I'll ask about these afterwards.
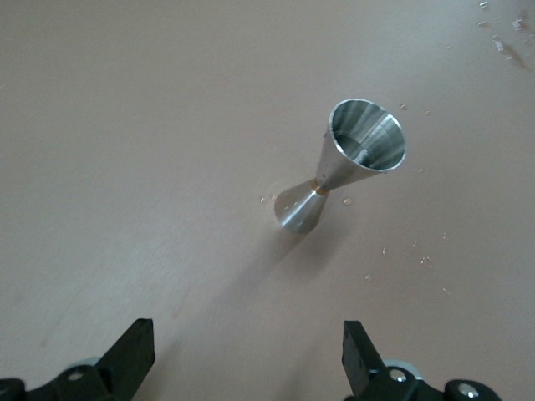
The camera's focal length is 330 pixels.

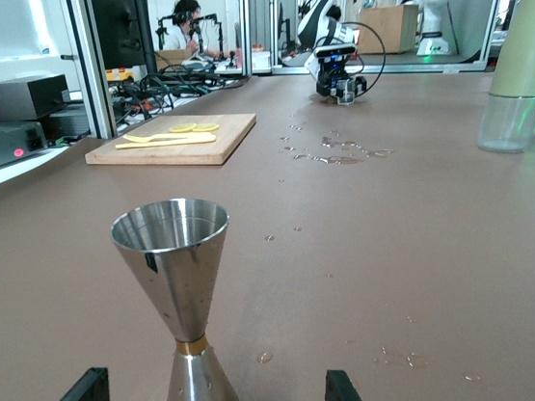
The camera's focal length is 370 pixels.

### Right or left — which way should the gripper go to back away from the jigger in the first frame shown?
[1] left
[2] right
1

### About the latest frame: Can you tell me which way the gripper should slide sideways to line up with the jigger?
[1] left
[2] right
1

